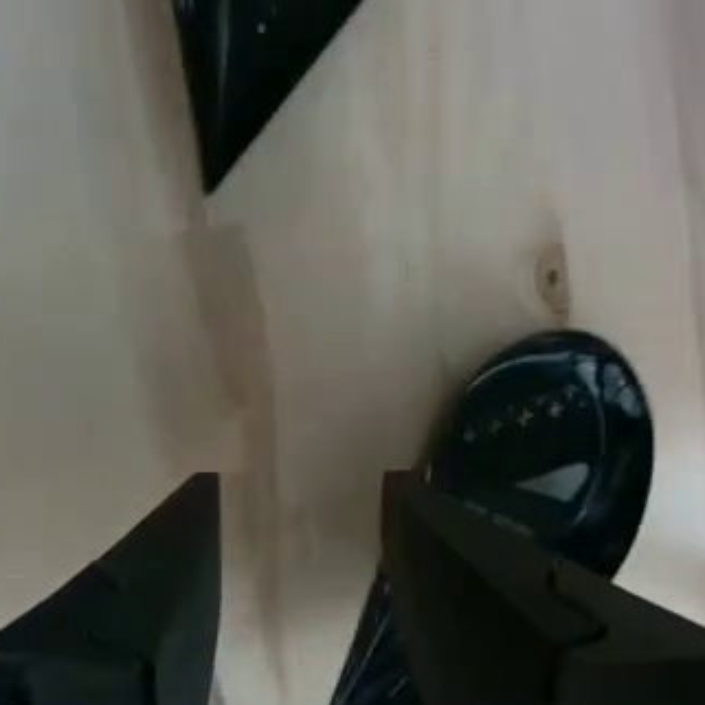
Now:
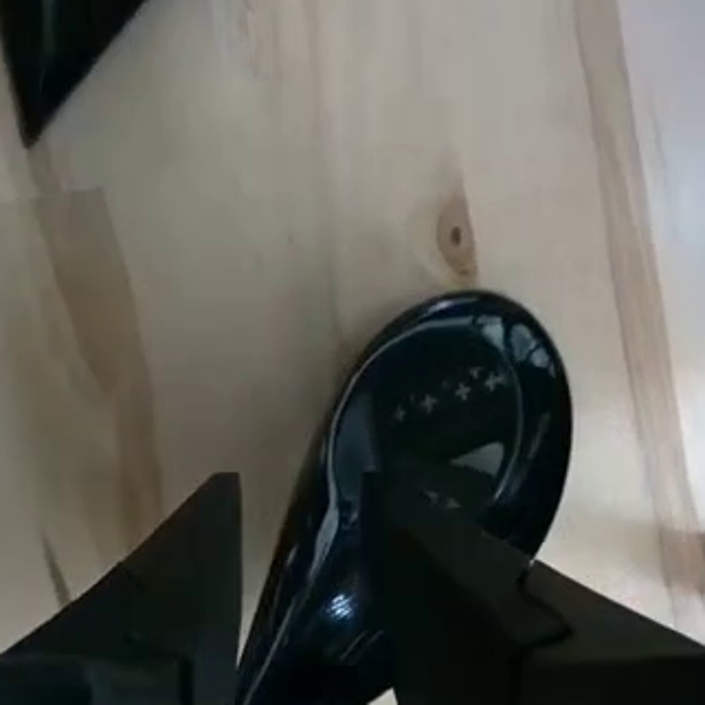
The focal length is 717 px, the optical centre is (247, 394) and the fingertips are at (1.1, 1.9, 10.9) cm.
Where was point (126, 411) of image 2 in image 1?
[252, 433]
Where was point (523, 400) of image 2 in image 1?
[606, 433]
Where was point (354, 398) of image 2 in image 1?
[453, 427]
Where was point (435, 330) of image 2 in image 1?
[529, 364]
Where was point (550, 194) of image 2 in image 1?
[641, 240]
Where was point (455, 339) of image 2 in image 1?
[551, 375]
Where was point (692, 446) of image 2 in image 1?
out of view
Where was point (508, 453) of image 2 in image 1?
[587, 484]
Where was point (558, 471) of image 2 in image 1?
[637, 505]
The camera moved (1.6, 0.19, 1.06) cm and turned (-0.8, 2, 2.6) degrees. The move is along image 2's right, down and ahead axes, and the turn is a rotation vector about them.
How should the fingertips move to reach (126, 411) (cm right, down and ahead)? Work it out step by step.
In image 1: (252, 433)
Lens distortion: small
Corrected for the turn = (252, 433) rotated by (0.8, -2, -2.6) degrees = (229, 423)
Parallax in x = 229 - 126 = 103 px
Pixels from centre = 229 - 247 = -18 px
Depth = (focal length * move right - pixels from centre * move ahead) / parallax = (717 * 1.6 - (-18) * 1.06) / 103 = (1147.2 - (-19.08)) / 103 = 1166.28 / 103 = 11.3 cm
Right of the camera = (x - centre x) * depth / focal length = (126 - 247) * 11.3 / 717 = -1.9 cm
Down from the camera = (y - centre y) * depth / focal length = (411 - 394) * 11.3 / 717 = 0.3 cm
Offset = (right, down, depth) - fingertips = (-1.9, 0.3, 11.3) - (1.1, 1.9, 10.9) = (-3.0, -1.6, 0.4) cm
Between the fingers? maybe
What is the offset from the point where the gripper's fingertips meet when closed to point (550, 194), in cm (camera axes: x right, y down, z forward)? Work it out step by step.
In image 1: (641, 240)
Lens distortion: small
Corrected for the turn = (641, 240) rotated by (0.8, -2, -2.6) degrees = (603, 215)
Parallax in x = 603 - 550 = 53 px
Pixels from centre = 603 - 247 = 356 px
Depth = (focal length * move right - pixels from centre * move ahead) / parallax = (717 * 1.6 - 356 * 1.06) / 53 = (1147.2 - 377.36) / 53 = 769.84 / 53 = 14.5 cm
Right of the camera = (x - centre x) * depth / focal length = (550 - 247) * 14.5 / 717 = 6.1 cm
Down from the camera = (y - centre y) * depth / focal length = (194 - 394) * 14.5 / 717 = -4.0 cm
Offset = (right, down, depth) - fingertips = (6.1, -4.0, 14.5) - (1.1, 1.9, 10.9) = (5.0, -5.9, 3.6) cm
Between the fingers? no
